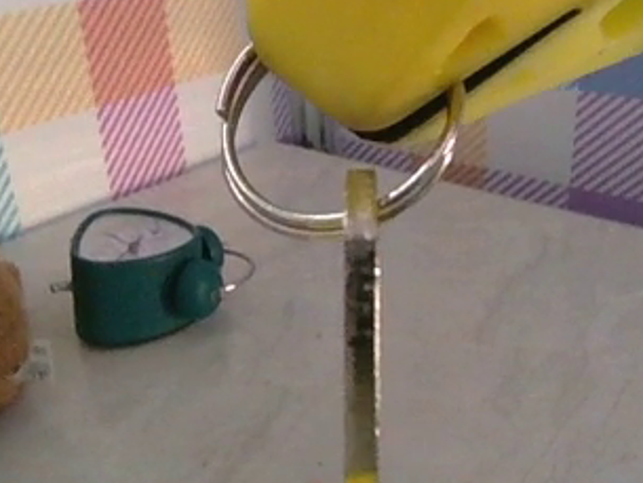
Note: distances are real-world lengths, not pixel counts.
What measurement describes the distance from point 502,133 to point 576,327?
318 mm

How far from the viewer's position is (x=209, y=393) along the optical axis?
451mm

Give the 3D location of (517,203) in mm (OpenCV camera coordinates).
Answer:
(162, -31, 677)

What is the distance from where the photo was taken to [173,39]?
75.0 centimetres

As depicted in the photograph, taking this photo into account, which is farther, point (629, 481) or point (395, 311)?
point (395, 311)

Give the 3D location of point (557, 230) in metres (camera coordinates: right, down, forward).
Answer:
(0.181, -0.008, 0.624)

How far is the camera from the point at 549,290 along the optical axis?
0.539m

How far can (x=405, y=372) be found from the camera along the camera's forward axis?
0.461 metres

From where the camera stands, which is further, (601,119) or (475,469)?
(601,119)

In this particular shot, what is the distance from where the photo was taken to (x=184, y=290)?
19.34 inches

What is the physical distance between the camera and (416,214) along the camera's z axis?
2.172 ft

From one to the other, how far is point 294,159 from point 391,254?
22.8cm

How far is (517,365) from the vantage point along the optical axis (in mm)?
459

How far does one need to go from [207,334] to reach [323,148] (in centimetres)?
42.3

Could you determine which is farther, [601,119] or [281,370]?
[601,119]

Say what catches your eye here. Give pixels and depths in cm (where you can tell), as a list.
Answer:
- wire ring [332,174]
- key [361,374]: 7.5 cm

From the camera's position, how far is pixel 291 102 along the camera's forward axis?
2.907ft

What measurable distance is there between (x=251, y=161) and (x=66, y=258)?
23.7cm
